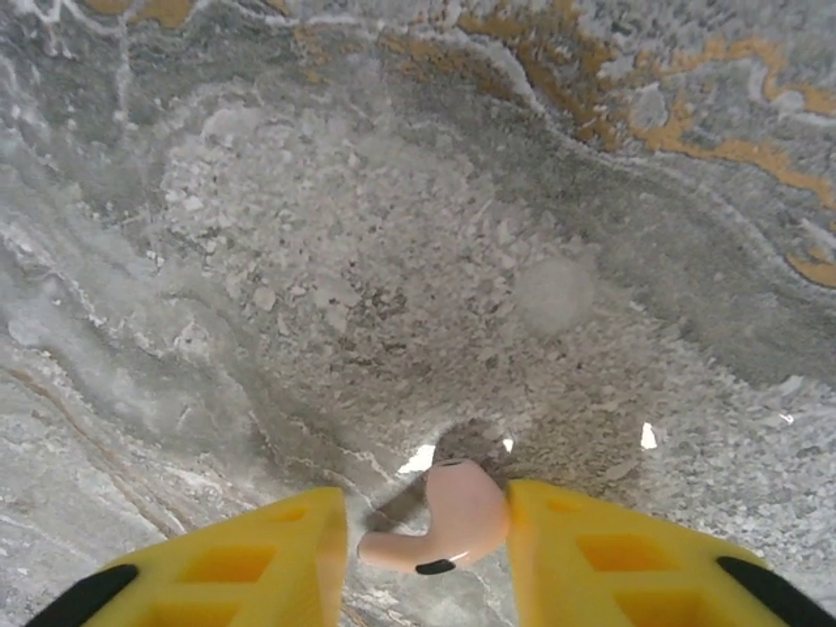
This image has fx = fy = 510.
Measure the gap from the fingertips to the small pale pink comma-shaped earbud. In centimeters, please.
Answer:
0.7 cm
